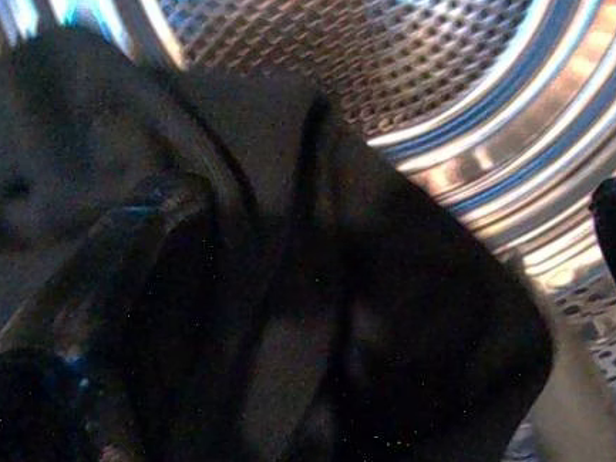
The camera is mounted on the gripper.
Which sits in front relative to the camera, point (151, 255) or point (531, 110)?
point (151, 255)
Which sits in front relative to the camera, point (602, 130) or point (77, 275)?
point (77, 275)
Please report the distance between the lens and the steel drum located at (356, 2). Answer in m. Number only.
0.444
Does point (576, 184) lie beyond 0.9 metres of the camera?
no
